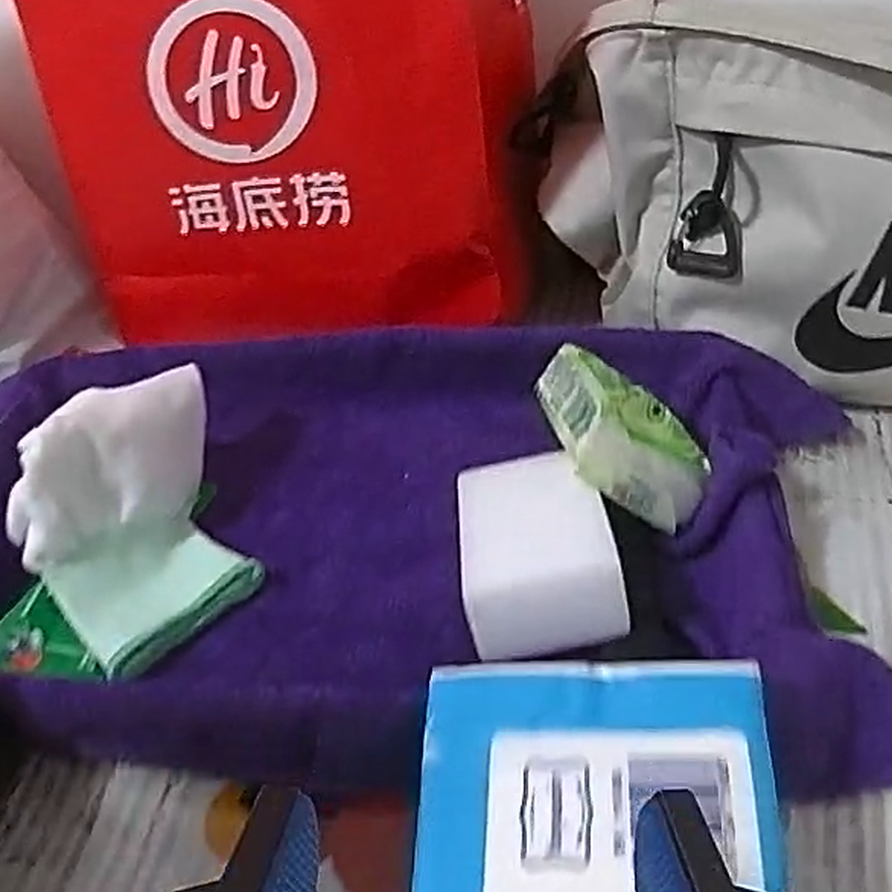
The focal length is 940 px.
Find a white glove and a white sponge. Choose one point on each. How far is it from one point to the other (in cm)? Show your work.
White glove: at (116, 461), depth ≈ 34.4 cm
White sponge: at (535, 553), depth ≈ 29.7 cm
Offset in the image plane ≈ 16.3 cm
Depth offset = 34.4 - 29.7 = 4.7 cm
Total distance = √(offset in the image plane² + depth offset²) = √(16.3² + 4.7²) = 17.0 cm
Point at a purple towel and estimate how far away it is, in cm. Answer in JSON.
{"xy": [367, 606], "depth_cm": 34.2}
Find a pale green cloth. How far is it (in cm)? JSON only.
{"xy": [154, 598], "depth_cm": 34.1}
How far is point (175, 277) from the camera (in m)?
0.460
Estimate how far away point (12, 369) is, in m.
0.465
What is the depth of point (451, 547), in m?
0.362
